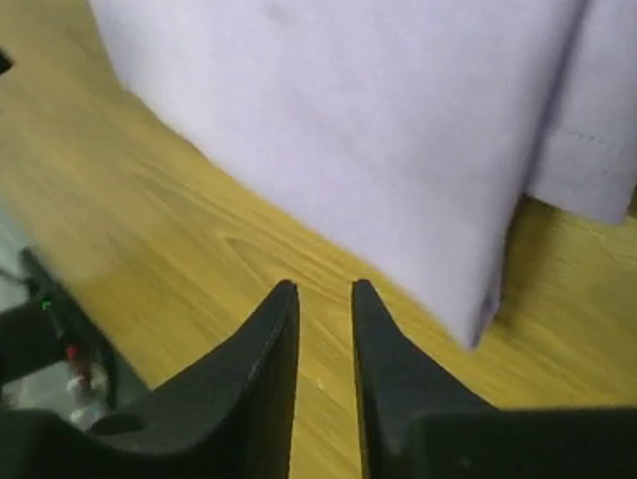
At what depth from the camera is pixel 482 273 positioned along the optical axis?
18.8cm

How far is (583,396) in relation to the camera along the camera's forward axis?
0.178 metres

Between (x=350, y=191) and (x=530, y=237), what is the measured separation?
7.0 centimetres

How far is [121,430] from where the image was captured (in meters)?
0.074

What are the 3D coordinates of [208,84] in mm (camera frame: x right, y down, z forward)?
(-45, -64, 275)

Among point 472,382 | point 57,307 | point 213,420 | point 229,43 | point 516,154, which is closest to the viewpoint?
point 213,420

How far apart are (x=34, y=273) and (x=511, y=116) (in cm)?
54.0

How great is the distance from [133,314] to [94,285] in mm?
69

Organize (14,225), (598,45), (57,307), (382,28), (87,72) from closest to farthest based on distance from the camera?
(598,45)
(382,28)
(87,72)
(57,307)
(14,225)

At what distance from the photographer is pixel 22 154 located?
0.537 meters

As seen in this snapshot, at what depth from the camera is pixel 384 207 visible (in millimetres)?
215

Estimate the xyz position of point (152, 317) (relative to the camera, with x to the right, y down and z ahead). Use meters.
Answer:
(-0.103, 0.049, 0.429)

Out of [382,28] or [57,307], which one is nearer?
[382,28]

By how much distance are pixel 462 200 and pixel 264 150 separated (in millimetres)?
96

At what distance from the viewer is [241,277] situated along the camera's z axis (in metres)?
0.312

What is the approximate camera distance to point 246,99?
257mm

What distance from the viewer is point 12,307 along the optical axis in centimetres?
59.2

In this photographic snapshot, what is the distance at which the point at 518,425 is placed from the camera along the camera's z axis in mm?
34

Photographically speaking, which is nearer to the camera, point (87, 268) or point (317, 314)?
point (317, 314)

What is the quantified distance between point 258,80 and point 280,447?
167 mm

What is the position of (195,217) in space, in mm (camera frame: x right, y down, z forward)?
(-59, -11, 328)

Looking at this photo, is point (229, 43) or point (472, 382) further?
point (229, 43)
